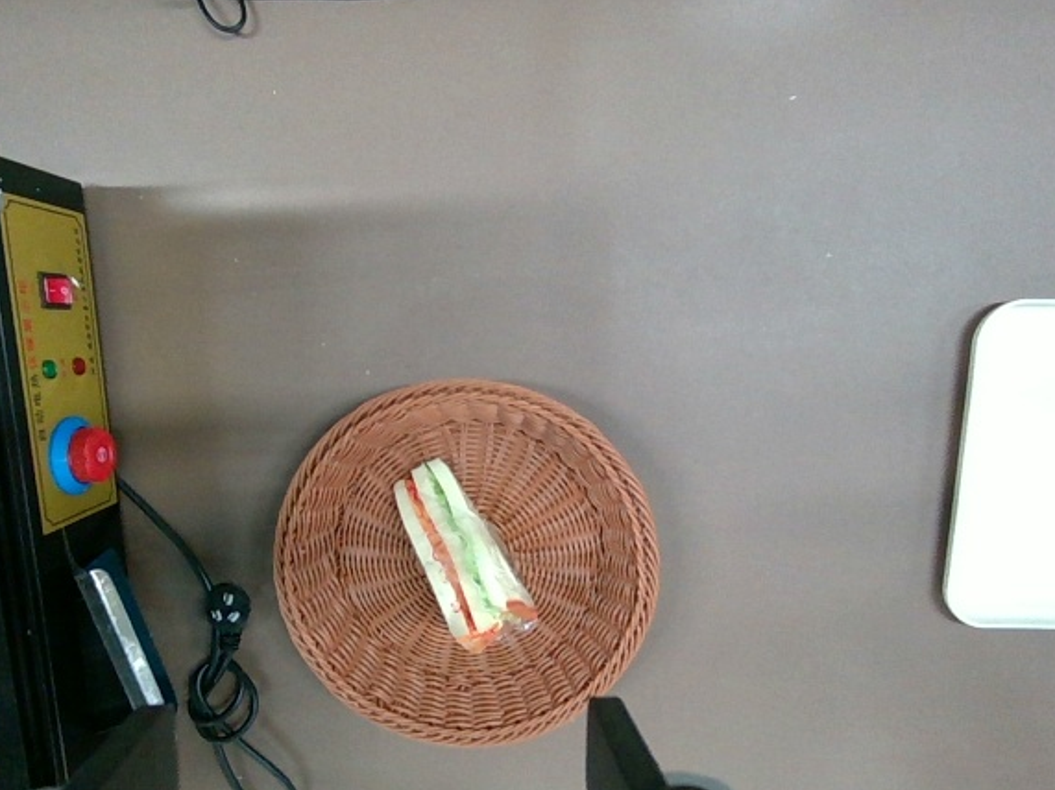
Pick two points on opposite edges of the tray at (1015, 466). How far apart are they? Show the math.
Real size ≈ 26.6 cm
Opposite edges: (1006, 303), (1006, 628)
Size in the image = 628 - 303 = 325 px
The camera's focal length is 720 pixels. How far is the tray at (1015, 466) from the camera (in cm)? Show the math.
Distance = focal length · real size / size in the image = 720 · 26.6 / 325 = 58.9 cm
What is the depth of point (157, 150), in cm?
55.9
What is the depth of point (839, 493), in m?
0.580
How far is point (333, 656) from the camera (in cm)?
57.0
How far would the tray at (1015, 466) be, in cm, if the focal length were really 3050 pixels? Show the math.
Distance = focal length · real size / size in the image = 3050 · 26.6 / 325 = 249.6 cm
